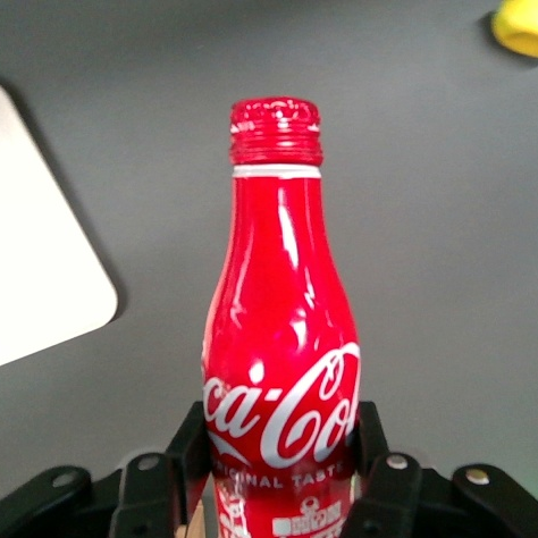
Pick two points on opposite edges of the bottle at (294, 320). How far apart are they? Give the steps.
True size ≈ 4.3 cm
Edge pixels: (207, 320), (353, 320)
Size in pixels = 353 − 207 = 146 px
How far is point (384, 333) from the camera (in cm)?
53.2
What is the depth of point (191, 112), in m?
0.429
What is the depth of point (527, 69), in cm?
46.0
